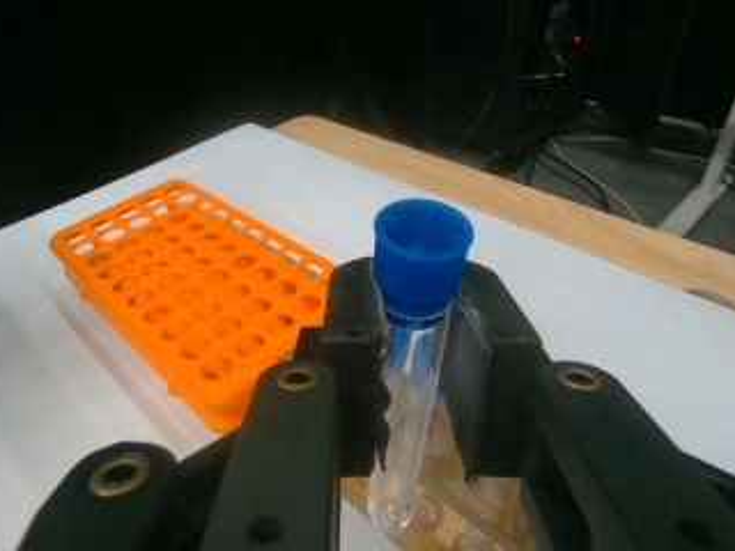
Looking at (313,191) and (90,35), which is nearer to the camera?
(313,191)

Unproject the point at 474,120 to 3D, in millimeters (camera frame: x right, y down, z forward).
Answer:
(337, -490, 1578)

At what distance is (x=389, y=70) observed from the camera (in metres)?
1.583

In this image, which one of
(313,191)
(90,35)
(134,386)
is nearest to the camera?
(134,386)

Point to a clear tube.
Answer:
(412, 402)

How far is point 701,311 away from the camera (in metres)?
0.349

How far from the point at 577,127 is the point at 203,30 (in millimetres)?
1460

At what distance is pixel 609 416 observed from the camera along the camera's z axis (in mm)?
63

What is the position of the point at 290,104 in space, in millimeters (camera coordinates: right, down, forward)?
(-245, -546, 1586)

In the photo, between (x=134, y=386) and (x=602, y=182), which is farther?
(x=602, y=182)

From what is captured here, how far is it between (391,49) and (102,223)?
52.91 inches

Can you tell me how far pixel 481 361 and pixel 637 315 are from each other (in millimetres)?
323

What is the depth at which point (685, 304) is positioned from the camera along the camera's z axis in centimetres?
35.5

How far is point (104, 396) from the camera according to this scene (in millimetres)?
326

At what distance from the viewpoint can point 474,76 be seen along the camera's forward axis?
4.913 feet

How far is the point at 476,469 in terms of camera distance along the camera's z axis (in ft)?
0.274

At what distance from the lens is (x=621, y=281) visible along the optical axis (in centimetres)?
37.9

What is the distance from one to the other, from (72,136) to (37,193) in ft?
0.466
